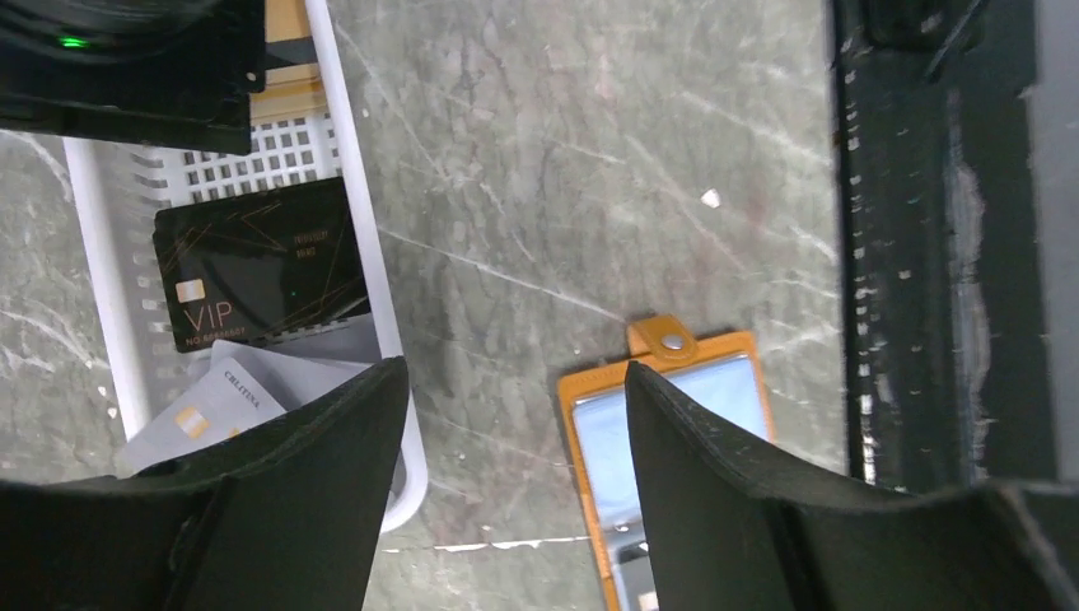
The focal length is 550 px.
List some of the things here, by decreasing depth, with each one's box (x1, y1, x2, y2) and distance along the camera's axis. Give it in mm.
- orange card holder: [559, 314, 774, 611]; 249 mm
- black VIP card: [154, 178, 370, 353]; 243 mm
- white plastic basket: [64, 0, 428, 532]; 229 mm

